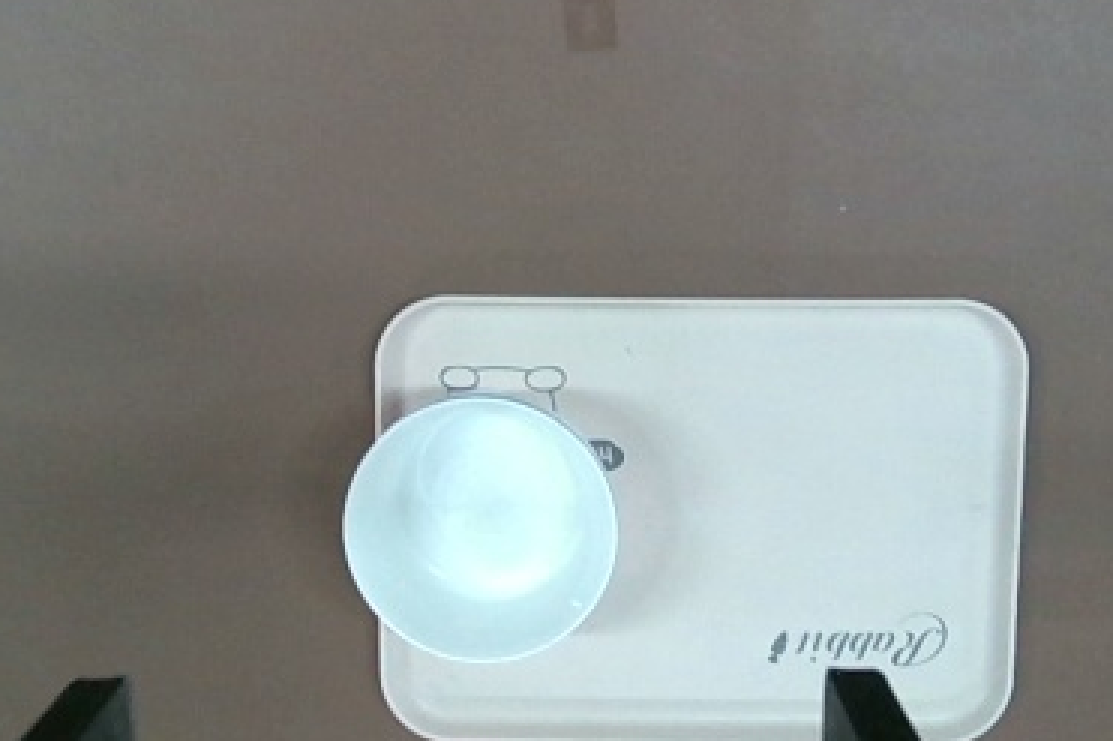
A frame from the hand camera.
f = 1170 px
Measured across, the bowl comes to 11.9 cm.
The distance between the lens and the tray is 55.5 cm.
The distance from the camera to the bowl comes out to 54.5 cm.
